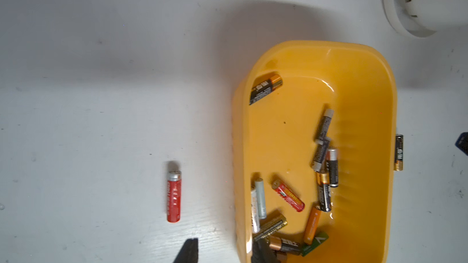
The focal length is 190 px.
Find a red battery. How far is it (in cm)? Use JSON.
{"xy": [174, 196], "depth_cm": 19.1}
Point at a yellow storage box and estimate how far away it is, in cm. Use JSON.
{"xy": [287, 135], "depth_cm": 23.1}
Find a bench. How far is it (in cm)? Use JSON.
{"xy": [72, 117], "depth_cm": 17.1}
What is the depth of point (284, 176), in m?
0.235
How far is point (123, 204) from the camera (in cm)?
19.0
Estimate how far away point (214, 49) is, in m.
0.199
